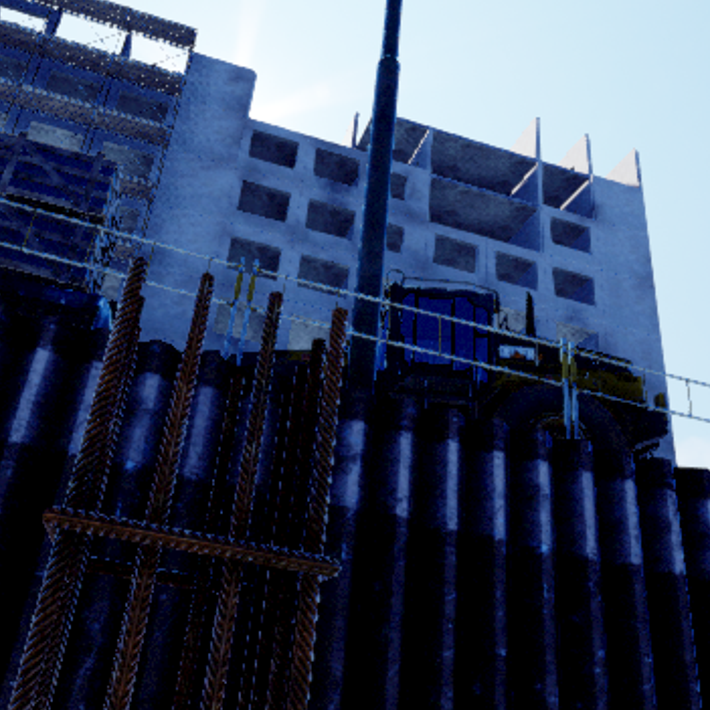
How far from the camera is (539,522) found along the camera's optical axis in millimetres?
6530

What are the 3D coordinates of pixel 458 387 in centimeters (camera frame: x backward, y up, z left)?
(-1092, -56, -163)

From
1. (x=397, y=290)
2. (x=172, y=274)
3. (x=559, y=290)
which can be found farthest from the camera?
(x=559, y=290)

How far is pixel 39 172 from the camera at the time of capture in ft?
24.1

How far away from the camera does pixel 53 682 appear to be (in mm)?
1284

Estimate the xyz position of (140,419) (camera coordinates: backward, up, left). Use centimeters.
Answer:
(-554, -58, 192)

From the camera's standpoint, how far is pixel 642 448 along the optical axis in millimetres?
10854

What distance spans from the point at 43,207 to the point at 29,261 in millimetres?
754

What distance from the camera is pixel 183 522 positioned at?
5.28 metres

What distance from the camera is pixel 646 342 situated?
141 feet

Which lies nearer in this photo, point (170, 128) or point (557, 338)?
point (170, 128)

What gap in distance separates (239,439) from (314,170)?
39.4 meters

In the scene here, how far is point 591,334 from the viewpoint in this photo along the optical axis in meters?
43.2

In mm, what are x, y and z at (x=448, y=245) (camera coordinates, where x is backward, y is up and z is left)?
(-42716, 6769, -5616)

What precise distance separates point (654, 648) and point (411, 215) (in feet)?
119

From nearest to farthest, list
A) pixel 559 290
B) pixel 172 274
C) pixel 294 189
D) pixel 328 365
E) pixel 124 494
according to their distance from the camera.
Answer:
pixel 328 365 < pixel 124 494 < pixel 172 274 < pixel 294 189 < pixel 559 290

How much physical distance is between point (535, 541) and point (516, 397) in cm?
389

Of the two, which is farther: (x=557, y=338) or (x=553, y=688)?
(x=557, y=338)

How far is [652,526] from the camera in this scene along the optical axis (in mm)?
7106

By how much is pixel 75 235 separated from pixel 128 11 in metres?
37.5

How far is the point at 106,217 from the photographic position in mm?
7384

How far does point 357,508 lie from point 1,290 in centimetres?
451

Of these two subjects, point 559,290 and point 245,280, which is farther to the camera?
point 559,290
